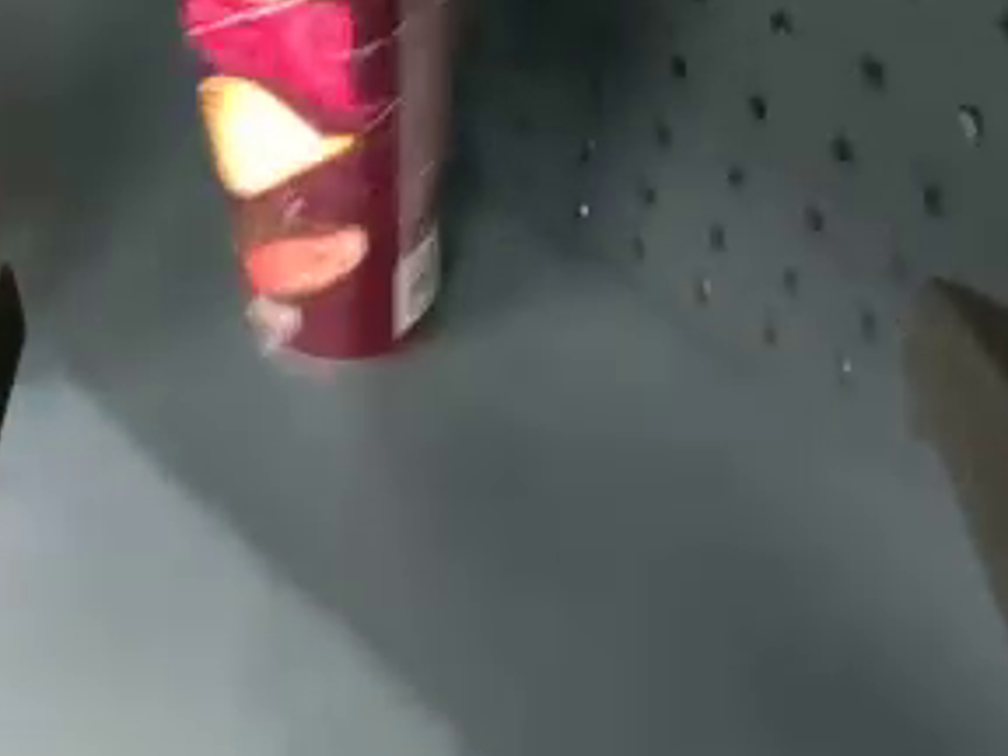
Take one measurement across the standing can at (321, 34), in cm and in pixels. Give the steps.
Actual size ≈ 6.4 cm
Endpoints: (191, 37), (450, 32)
Size in pixels = √((450 − 191)² + (37 − 32)²) = 259 px
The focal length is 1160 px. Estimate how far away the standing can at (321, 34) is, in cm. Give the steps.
Depth = focal length × actual size ÷ size in pixels = 1160 × 6.4 ÷ 259 = 28.7 cm
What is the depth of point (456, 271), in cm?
40.4
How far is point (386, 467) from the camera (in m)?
0.36
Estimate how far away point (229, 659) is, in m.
0.32
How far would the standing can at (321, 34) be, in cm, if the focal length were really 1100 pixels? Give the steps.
Depth = focal length × actual size ÷ size in pixels = 1100 × 6.4 ÷ 259 = 27.2 cm
